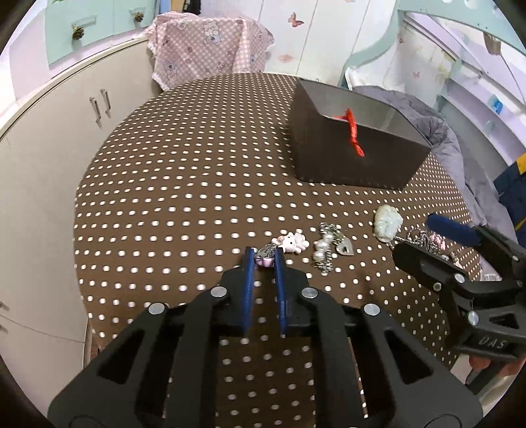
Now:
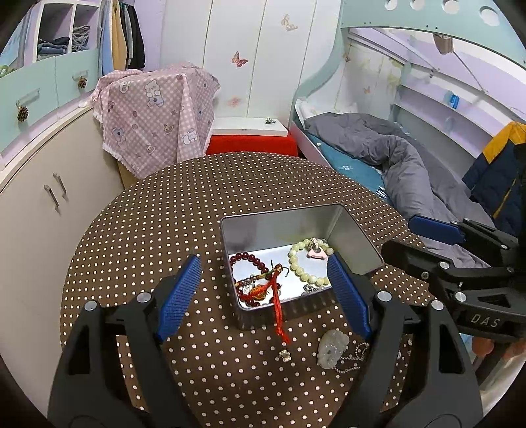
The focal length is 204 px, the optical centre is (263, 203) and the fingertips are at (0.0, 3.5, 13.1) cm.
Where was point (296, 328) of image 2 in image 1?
[353, 194]
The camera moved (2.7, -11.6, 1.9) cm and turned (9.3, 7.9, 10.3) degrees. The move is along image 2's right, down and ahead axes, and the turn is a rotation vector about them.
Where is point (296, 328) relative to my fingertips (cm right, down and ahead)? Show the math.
Same point in image 1: (353, 194)
Lens distortion: too large to triangulate
Depth: about 17.3 cm
Right of the camera: about 3.2 cm
Down from the camera: about 12.4 cm
From the fingertips = (right, down, depth) - fingertips = (3.2, 12.4, 17.3) - (0.0, 3.5, 13.1) = (3.2, 8.9, 4.2) cm
If I closed now, would that point be between the fingertips? no
